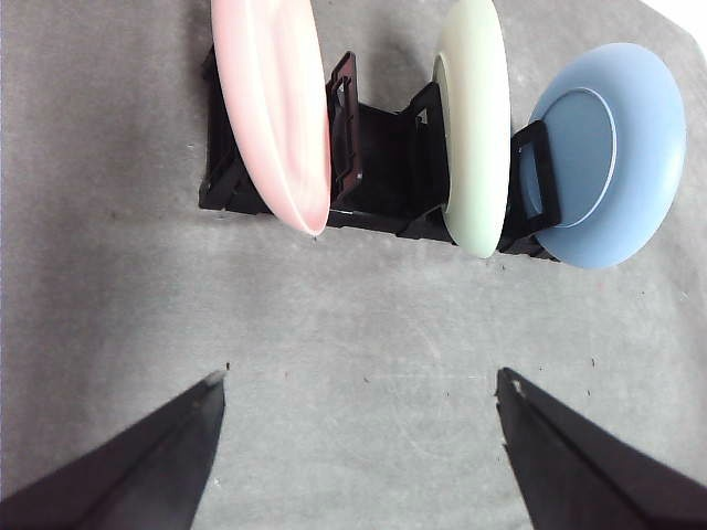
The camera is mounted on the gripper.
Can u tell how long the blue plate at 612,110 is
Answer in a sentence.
I'd put the blue plate at 612,110 at 17.9 cm.

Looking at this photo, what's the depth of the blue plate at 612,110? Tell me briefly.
38.9 cm, roughly.

